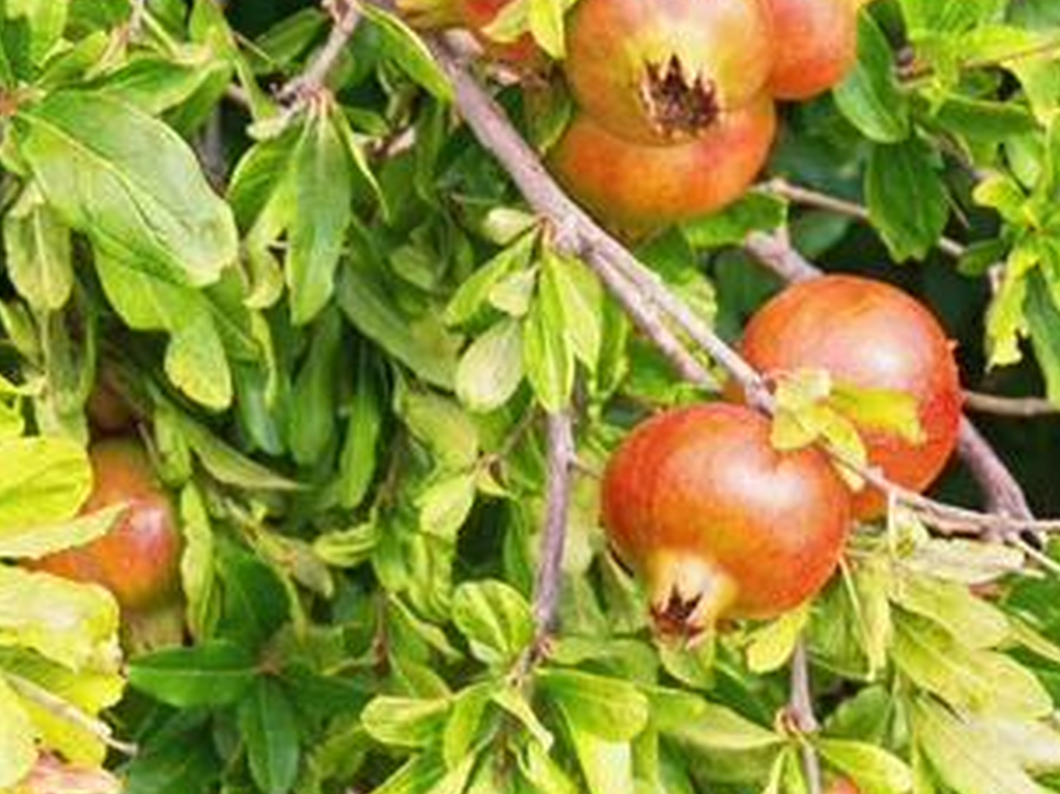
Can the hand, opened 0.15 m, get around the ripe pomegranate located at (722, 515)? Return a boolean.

True

